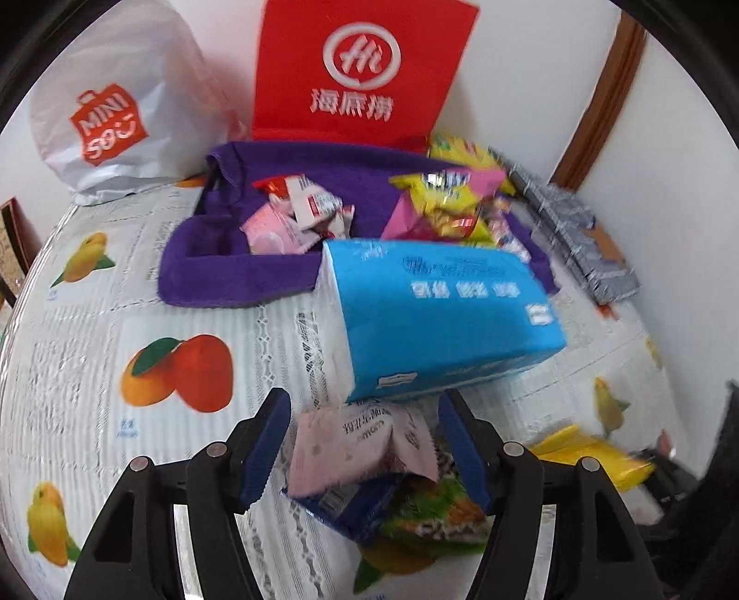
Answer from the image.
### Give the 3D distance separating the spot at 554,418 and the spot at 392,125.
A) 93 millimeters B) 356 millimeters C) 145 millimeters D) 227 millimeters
B

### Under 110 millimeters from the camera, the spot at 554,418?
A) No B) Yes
A

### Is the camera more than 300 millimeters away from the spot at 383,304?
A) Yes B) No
B

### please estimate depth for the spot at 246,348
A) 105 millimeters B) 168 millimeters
B

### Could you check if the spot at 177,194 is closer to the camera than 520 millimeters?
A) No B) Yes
B

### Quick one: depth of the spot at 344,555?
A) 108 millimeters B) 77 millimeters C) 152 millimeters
A

